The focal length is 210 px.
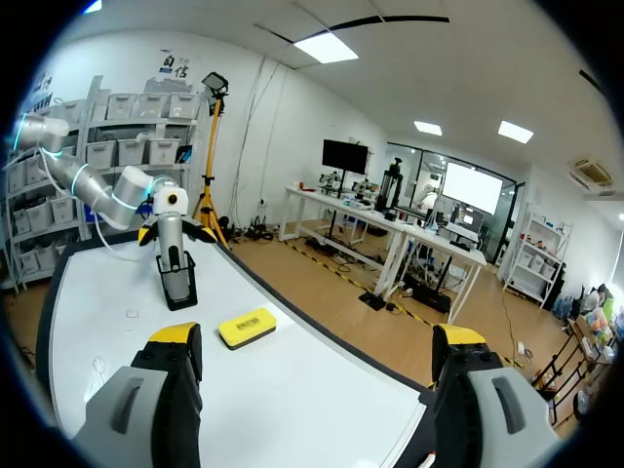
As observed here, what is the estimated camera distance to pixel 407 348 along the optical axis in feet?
4.31

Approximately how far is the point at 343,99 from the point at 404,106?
1.23 metres

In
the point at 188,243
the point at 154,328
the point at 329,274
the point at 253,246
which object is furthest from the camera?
the point at 253,246

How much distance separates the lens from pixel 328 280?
6.878ft

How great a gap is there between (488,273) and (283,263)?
13.691 ft

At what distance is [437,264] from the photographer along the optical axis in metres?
2.59

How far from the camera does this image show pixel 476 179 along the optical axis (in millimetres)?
1488

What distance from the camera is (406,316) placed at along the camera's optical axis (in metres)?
1.70

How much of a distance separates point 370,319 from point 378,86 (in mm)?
3320

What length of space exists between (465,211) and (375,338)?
1498 millimetres

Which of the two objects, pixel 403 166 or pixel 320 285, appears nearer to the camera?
pixel 320 285

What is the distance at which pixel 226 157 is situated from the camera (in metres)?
2.32

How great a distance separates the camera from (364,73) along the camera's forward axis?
7.352 ft

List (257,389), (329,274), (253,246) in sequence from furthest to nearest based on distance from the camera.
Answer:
(253,246), (329,274), (257,389)

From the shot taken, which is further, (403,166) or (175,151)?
(403,166)

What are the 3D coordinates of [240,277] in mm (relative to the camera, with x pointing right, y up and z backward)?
(-203, -103, -512)

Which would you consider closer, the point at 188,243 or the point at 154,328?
the point at 154,328

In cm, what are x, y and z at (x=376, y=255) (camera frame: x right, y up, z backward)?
(90.4, -26.1, -301.4)

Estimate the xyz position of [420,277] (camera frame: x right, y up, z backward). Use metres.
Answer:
(1.376, -0.514, -2.452)

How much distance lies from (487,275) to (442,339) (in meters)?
4.56

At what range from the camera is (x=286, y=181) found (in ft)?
10.62

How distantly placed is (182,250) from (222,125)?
2.43m

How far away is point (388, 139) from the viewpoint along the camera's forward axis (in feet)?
17.91
